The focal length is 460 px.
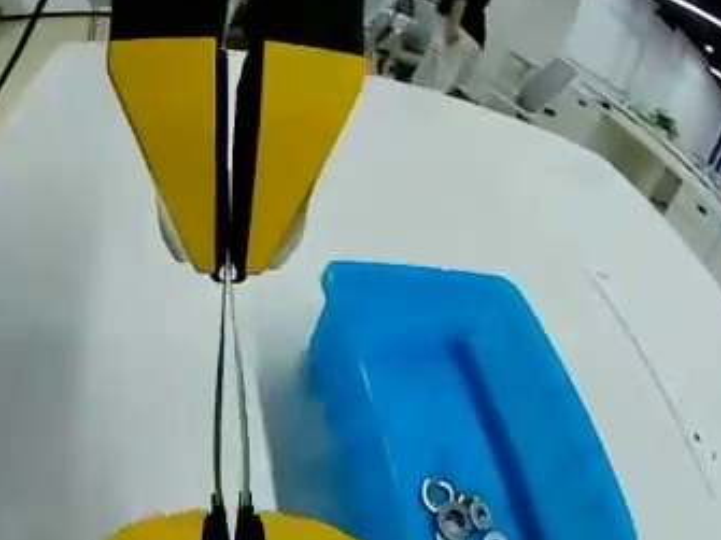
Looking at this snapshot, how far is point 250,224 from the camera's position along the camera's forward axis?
0.088 meters

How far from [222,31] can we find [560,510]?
0.238 m

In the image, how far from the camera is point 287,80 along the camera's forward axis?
8.2 cm

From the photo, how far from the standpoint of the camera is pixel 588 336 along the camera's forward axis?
357 millimetres

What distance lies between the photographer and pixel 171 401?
183 millimetres

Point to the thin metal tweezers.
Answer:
(244,396)

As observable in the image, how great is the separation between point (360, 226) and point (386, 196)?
6.7 centimetres

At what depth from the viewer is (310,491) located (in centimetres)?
17.7

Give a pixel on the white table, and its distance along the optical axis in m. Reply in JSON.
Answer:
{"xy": [44, 366], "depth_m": 0.166}

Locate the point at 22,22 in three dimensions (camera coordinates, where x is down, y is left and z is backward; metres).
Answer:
(-2.482, 2.927, -2.940)

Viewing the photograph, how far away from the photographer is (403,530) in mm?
133

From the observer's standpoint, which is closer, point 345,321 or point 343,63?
point 343,63

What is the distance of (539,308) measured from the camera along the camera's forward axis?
0.355 metres

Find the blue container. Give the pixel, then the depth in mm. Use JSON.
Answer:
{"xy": [407, 345], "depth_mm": 258}

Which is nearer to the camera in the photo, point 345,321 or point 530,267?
point 345,321

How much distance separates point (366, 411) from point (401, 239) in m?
0.203

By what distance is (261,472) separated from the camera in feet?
0.572

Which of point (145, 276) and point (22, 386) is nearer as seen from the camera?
point (22, 386)

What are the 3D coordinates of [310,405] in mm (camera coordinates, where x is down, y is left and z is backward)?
(64, 22, -210)
